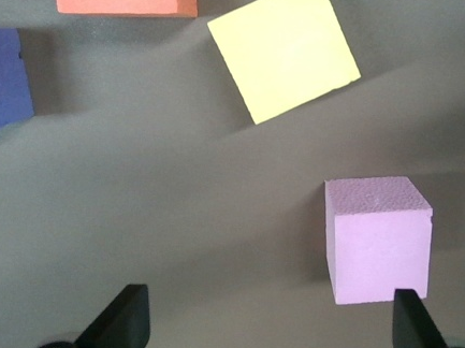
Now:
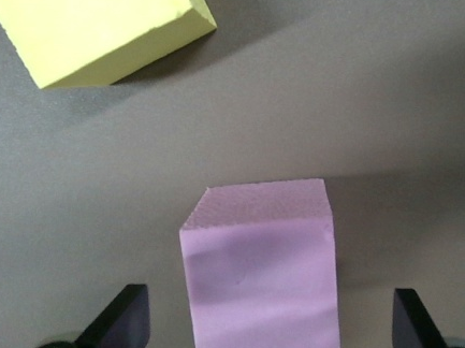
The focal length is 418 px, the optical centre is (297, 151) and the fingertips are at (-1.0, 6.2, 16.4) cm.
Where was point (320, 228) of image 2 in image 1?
[424, 216]
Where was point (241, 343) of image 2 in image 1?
[364, 286]
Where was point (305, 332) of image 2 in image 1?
[405, 280]
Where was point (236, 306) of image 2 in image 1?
[364, 263]
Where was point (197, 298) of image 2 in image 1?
[340, 258]
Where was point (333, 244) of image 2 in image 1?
[430, 226]
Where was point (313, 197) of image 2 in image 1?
[410, 192]
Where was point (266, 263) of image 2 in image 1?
[387, 237]
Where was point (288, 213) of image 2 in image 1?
[401, 205]
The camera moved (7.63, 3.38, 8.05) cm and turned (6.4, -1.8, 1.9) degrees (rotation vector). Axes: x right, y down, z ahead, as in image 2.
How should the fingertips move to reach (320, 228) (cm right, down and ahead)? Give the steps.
Same point in image 1: (424, 216)
Lens distortion: small
Corrected for the turn = (424, 216) rotated by (-6.4, 1.8, -1.9) degrees = (445, 261)
Parallax in x = 445 - 320 = 125 px
Pixels from centre = 445 - 297 = 148 px
Depth = (focal length * move right - pixels from centre * move ahead) / parallax = (418 * 7.63 - 148 * 8.05) / 125 = (3189.34 - 1191.4) / 125 = 1997.94 / 125 = 16.0 cm
Right of the camera = (x - centre x) * depth / focal length = (320 - 297) * 16.0 / 418 = 0.9 cm
Down from the camera = (y - centre y) * depth / focal length = (228 - 151) * 16.0 / 418 = 2.9 cm
From the fingertips = (right, down, depth) - fingertips = (0.9, 2.9, 16.0) - (-1.0, 6.2, 16.4) = (1.9, -3.3, -0.4) cm
Between the fingers? no
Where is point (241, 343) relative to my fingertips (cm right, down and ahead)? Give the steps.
Same point in image 1: (364, 286)
Lens distortion: small
Corrected for the turn = (364, 286) rotated by (-6.4, 1.8, -1.9) degrees = (386, 338)
Parallax in x = 386 - 241 = 145 px
Pixels from centre = 386 - 297 = 89 px
Depth = (focal length * move right - pixels from centre * move ahead) / parallax = (418 * 7.63 - 89 * 8.05) / 145 = (3189.34 - 716.45) / 145 = 2472.89 / 145 = 17.1 cm
Right of the camera = (x - centre x) * depth / focal length = (241 - 297) * 17.1 / 418 = -2.3 cm
Down from the camera = (y - centre y) * depth / focal length = (343 - 151) * 17.1 / 418 = 7.9 cm
From the fingertips = (right, down, depth) - fingertips = (-2.3, 7.9, 17.1) - (-1.0, 6.2, 16.4) = (-1.3, 1.7, 0.7) cm
Between the fingers? maybe
